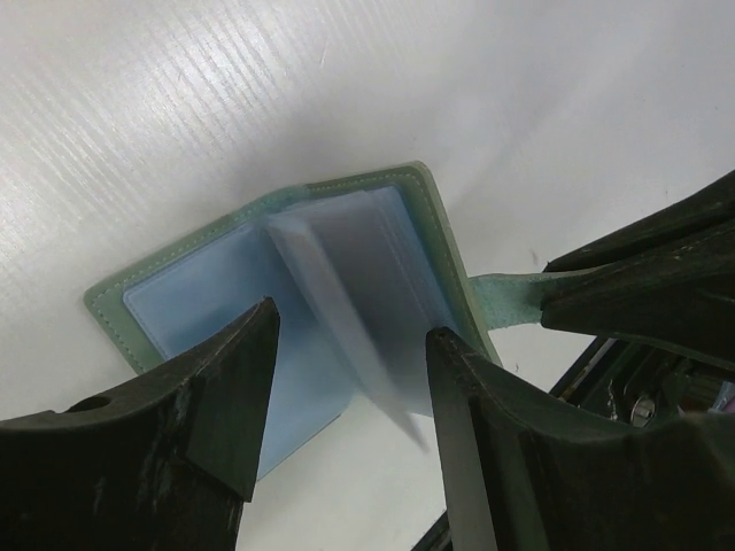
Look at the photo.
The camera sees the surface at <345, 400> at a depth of 21 cm.
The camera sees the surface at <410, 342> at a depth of 16 cm.
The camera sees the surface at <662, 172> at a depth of 32 cm.
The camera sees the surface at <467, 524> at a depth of 9 cm.
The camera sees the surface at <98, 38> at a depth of 14 cm.
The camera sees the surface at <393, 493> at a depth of 24 cm.
